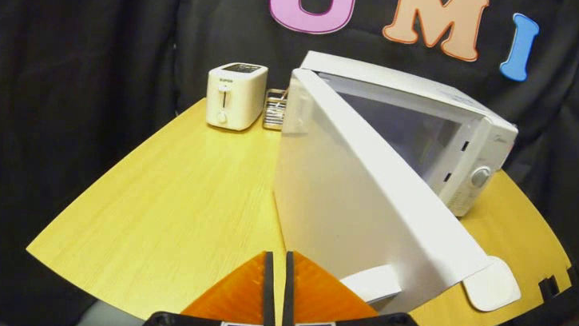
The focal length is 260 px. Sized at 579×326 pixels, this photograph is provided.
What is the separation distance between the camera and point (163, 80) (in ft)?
2.396

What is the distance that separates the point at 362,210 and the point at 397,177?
0.033 meters

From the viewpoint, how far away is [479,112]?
1.111 ft

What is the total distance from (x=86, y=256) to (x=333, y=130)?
352 mm

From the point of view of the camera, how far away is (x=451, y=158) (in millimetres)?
409

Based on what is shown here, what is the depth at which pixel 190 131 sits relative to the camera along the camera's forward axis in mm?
586

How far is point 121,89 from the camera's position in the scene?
22.64 inches

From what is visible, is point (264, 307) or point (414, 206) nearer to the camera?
point (264, 307)

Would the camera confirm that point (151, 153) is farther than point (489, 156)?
Yes

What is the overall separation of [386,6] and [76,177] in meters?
1.019

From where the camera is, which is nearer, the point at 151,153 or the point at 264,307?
the point at 264,307

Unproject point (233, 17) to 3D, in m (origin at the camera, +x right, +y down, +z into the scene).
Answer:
(-0.175, -0.520, 0.672)

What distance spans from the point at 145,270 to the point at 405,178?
30.9 cm

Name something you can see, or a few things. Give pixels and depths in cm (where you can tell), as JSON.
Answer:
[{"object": "microwave", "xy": [411, 128]}, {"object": "toaster", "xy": [235, 95], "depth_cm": 56.0}, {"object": "wooden table", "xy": [171, 212], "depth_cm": 35.8}]

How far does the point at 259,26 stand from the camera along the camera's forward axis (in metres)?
0.685

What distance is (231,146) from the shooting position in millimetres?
564

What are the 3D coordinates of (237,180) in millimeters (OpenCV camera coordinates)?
(-95, 37, 464)

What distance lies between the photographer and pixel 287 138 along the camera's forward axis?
0.352m
